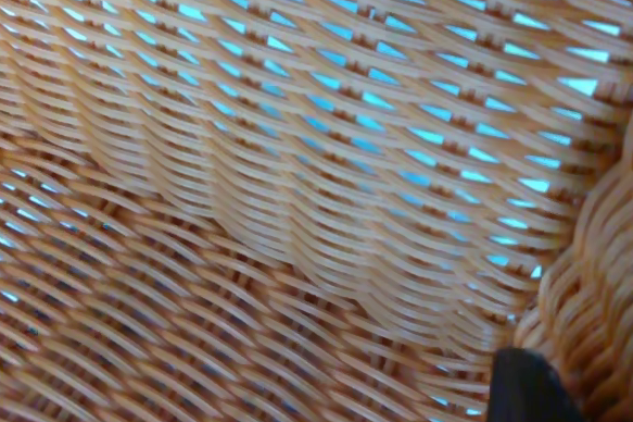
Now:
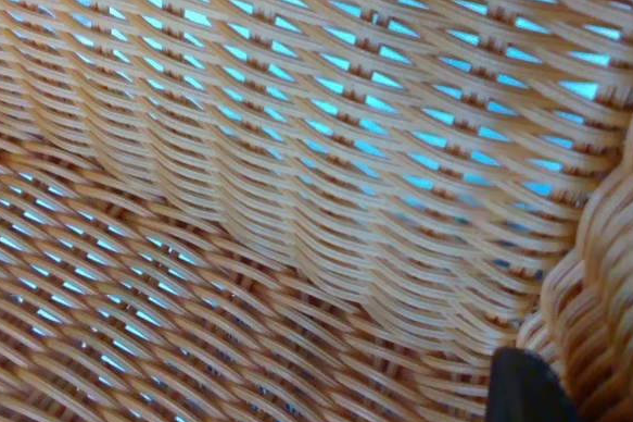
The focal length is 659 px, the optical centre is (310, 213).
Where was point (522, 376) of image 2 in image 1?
on the gripper
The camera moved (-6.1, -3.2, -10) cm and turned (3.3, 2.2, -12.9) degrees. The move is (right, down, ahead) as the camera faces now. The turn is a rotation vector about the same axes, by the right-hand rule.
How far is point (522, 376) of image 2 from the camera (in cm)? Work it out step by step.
Same point in image 1: it moves with the camera, so can't triangulate
Estimated depth ≈ 10.7 cm
